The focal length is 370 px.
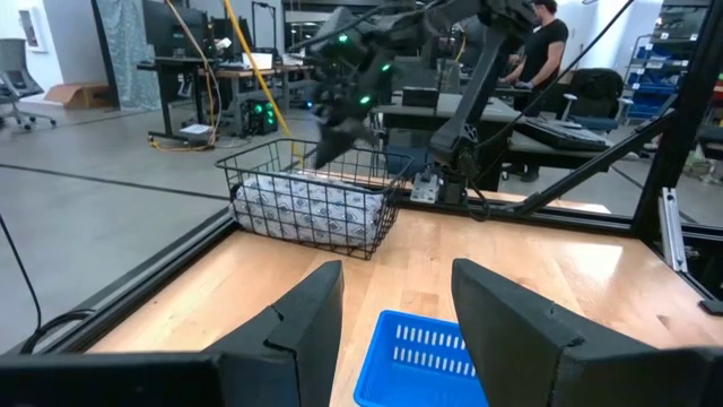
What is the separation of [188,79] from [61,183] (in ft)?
5.647

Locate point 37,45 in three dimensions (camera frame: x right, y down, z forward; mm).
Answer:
(-3949, -1951, 4379)

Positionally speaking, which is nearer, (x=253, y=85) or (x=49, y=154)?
(x=49, y=154)

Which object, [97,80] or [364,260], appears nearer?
[364,260]

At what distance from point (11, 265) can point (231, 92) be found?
3.286 meters

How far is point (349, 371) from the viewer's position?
0.363m

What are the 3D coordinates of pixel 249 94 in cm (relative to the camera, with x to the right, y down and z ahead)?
(-152.0, -148.4, 479.2)

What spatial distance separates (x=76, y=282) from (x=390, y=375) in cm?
202.8

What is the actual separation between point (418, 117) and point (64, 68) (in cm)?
535.2

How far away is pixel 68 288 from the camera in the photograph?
5.652ft

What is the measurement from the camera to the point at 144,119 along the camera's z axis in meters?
5.119

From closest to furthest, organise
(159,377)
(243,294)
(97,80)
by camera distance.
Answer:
1. (159,377)
2. (243,294)
3. (97,80)

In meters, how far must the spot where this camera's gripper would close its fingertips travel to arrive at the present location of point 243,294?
0.404

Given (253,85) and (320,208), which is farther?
(253,85)

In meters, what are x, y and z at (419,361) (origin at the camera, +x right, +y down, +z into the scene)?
(0.055, 0.154, 0.365)

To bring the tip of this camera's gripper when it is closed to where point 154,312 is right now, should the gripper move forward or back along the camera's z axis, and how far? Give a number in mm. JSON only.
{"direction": "forward", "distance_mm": 317}

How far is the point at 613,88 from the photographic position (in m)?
3.442

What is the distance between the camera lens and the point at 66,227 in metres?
2.258

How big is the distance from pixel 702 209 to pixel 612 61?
2472mm

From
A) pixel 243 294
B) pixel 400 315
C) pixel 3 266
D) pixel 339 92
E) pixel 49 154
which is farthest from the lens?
pixel 49 154

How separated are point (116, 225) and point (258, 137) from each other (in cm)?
262.9

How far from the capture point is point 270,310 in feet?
0.239

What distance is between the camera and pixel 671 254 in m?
0.599

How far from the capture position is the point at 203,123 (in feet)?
14.413

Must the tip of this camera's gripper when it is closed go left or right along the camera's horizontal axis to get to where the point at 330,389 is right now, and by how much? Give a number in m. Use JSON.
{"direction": "left", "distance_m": 0.018}

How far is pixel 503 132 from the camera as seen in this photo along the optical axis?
3.500ft

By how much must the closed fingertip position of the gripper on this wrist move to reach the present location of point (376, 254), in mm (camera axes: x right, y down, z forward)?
(9, 56, 467)
